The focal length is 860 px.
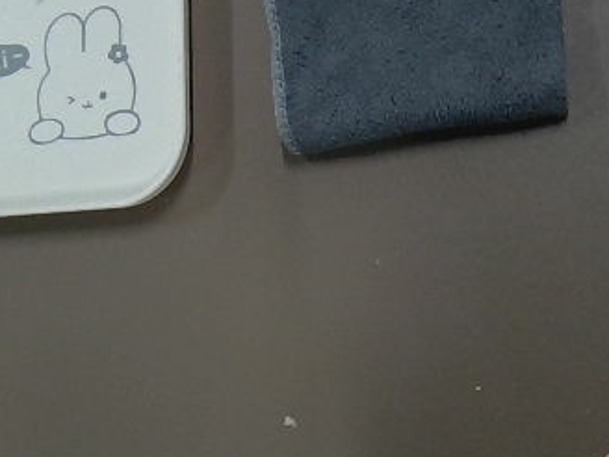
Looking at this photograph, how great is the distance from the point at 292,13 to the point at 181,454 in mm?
202

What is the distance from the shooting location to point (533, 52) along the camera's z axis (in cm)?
34.3

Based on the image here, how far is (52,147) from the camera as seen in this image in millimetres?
430

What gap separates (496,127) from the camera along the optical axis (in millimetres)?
355

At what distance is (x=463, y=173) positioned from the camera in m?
0.358

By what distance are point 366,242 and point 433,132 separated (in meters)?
0.055

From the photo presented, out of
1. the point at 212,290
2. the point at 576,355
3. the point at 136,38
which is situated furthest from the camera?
the point at 136,38

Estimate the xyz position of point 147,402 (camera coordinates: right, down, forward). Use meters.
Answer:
(-0.071, 0.080, 0.398)

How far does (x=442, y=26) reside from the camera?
14.11 inches

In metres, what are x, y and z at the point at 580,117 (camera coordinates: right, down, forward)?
(0.112, -0.045, 0.343)

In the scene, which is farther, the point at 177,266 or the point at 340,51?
the point at 177,266

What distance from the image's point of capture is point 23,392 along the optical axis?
0.422 metres

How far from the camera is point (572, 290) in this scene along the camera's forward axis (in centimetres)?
33.6

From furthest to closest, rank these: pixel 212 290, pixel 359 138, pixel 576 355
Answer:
pixel 212 290
pixel 359 138
pixel 576 355

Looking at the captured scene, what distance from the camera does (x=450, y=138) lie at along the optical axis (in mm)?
362

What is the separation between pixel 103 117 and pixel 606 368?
0.842ft

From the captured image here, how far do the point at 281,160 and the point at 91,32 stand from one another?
0.388 feet

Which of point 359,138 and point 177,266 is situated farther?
point 177,266

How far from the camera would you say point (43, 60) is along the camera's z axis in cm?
43.9

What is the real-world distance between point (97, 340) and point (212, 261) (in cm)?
6.9

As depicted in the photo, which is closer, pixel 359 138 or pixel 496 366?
pixel 496 366

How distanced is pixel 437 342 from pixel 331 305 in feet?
0.163

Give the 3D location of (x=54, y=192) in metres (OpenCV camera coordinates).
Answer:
(-0.118, -0.017, 0.426)
